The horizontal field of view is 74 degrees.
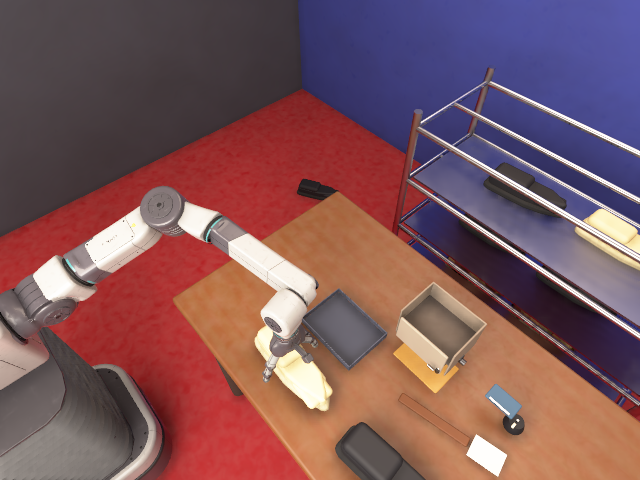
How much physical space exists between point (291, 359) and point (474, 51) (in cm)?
183.8

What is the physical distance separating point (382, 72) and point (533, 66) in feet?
3.202

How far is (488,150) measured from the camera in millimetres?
1656

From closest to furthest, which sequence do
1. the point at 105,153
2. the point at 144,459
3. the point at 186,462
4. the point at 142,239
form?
the point at 142,239
the point at 144,459
the point at 186,462
the point at 105,153

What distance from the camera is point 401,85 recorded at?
2.630 metres

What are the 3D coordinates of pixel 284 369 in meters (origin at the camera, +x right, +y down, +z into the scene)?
(-0.091, 0.333, 1.097)

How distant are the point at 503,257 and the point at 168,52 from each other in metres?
2.190

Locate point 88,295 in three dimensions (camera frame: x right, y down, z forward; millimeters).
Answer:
(-546, 131, 1006)

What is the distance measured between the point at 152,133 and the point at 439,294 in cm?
232.5

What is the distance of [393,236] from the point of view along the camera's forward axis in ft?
4.743

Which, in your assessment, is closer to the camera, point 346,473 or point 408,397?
point 346,473

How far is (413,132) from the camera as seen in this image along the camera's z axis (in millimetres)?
1401

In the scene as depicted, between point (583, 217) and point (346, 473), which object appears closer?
point (346, 473)

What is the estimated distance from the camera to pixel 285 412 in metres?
1.087

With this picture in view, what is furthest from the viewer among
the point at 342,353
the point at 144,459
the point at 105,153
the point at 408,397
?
the point at 105,153

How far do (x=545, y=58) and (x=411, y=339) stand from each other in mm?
1531

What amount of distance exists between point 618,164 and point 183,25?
7.877 feet

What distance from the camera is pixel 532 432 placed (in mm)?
1050

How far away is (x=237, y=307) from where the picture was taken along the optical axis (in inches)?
50.41

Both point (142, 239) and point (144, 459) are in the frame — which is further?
point (144, 459)

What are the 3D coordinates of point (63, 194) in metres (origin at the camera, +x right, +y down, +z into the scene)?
(-1.574, -0.279, 2.619)

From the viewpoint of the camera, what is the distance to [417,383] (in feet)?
3.706

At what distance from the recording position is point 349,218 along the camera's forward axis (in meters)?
1.499
